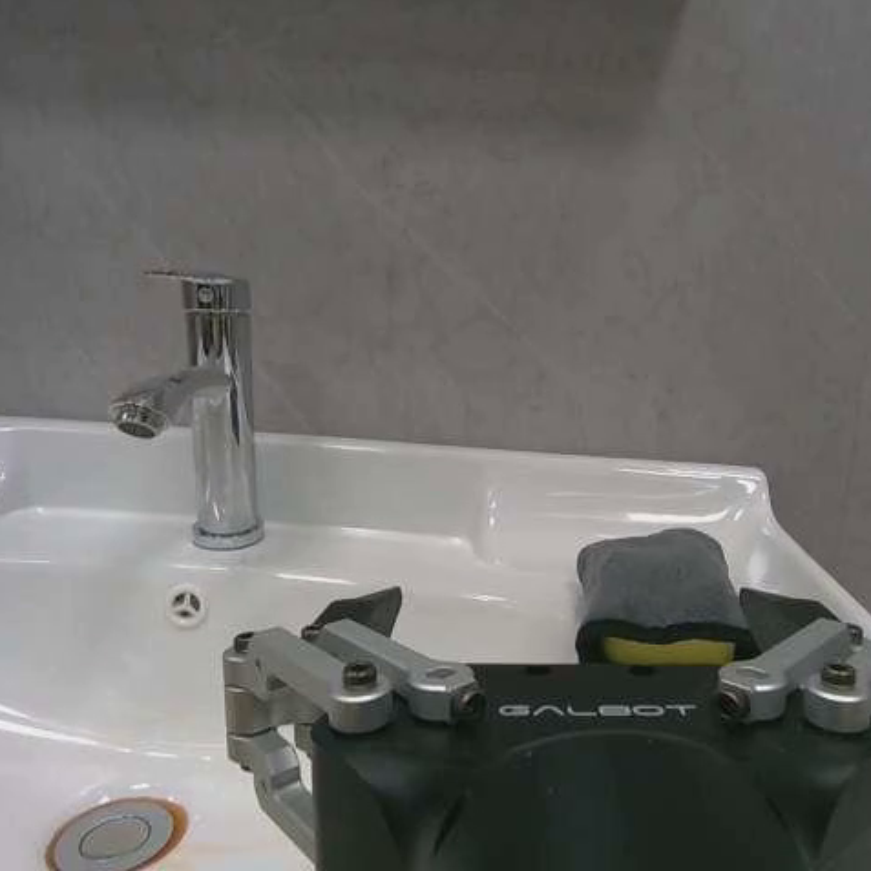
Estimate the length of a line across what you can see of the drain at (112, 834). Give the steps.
Physical size: about 6.7 cm
Edges: (57, 834), (181, 834)
Apparent size = 181 - 57 = 124 px
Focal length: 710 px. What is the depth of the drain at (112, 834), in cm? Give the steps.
Distance = focal length * physical size / apparent size = 710 * 6.7 / 124 = 38.4 cm
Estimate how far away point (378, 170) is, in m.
0.54
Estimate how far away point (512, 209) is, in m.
0.54
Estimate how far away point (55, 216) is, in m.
0.55
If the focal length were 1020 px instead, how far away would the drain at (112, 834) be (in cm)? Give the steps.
Distance = focal length * physical size / apparent size = 1020 * 6.7 / 124 = 55.1 cm
